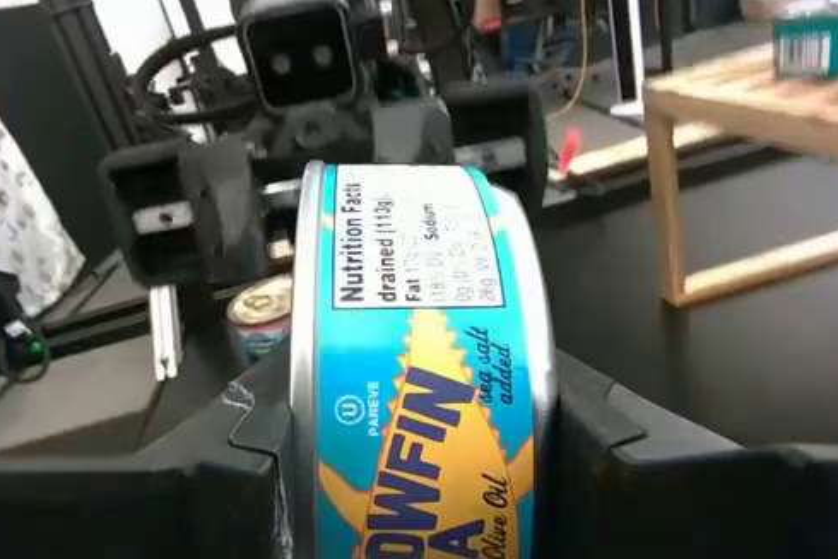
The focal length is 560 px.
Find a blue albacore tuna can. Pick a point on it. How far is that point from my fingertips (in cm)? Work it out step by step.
Where the fingertips would meet: at (414, 346), depth ≈ 10.9 cm
Blue albacore tuna can: at (423, 351), depth ≈ 7.2 cm
Forward = object depth − fingertip depth = 7.2 − 10.9 = -3.7 cm
Right of the fingertips ≈ -0.2 cm
Down from the fingertips ≈ -0.6 cm
Distance = √(forward² + right² + down²) = √((-3.7)² + (-0.2)² + (-0.6)²) = 3.8 cm
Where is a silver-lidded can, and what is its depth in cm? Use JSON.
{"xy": [259, 310], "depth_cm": 53.4}
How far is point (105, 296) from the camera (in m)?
3.140
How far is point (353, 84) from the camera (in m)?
0.244
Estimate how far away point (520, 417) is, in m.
0.071
